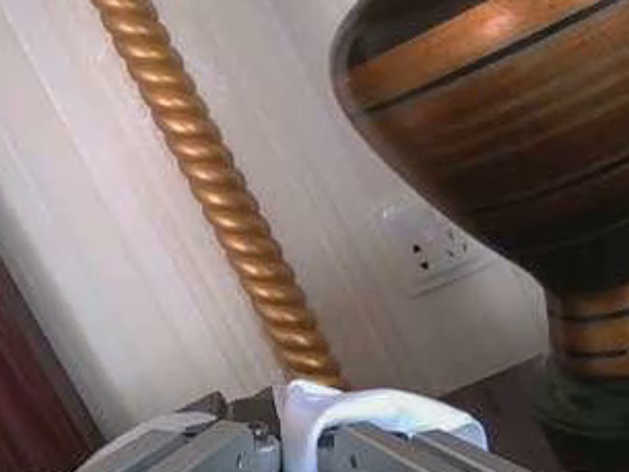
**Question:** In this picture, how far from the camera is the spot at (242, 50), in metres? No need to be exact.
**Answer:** About 0.75 metres.

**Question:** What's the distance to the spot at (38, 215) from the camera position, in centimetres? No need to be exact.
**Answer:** About 79 centimetres from the camera.

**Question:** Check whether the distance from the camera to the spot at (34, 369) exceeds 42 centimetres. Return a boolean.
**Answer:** True

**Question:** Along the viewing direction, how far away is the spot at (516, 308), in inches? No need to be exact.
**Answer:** Maybe 31 inches.

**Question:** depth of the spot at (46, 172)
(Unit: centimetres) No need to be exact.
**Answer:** Approximately 78 centimetres.

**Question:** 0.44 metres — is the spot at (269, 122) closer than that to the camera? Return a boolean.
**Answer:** False

